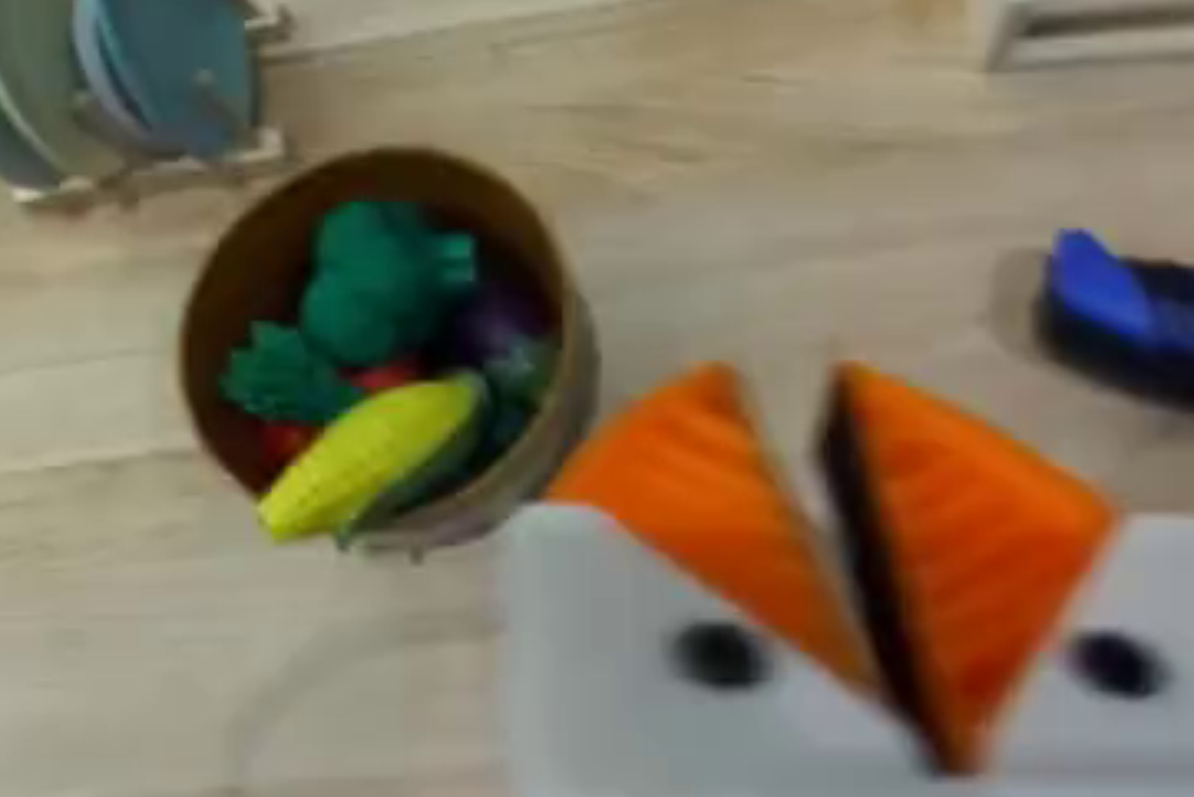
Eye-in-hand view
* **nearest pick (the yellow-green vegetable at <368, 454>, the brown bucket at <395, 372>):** the yellow-green vegetable
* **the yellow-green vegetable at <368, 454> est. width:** 3.0 cm
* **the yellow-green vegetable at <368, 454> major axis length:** 8.7 cm
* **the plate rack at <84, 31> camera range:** 47.3 cm
